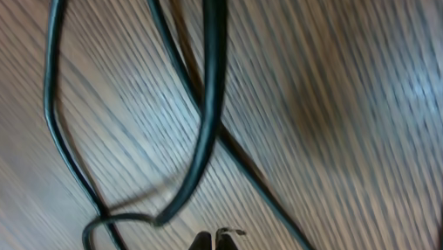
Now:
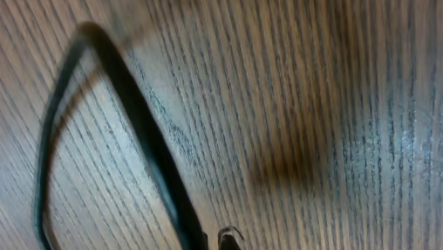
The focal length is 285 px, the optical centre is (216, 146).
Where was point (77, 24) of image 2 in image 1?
out of view
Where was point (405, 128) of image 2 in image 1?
out of view
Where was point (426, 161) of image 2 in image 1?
out of view
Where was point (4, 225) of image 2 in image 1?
out of view
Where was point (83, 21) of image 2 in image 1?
out of view
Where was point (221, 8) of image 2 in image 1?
out of view
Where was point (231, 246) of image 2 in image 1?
on the gripper
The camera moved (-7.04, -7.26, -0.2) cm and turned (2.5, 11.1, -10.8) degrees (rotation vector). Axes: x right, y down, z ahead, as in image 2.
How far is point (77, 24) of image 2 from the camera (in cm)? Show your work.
Same point in image 1: out of view, so can't triangulate
Depth by eye ≈ 10.3 cm
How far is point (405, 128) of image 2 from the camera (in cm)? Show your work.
Same point in image 1: out of view, so can't triangulate
Depth by eye ≈ 9.0 cm
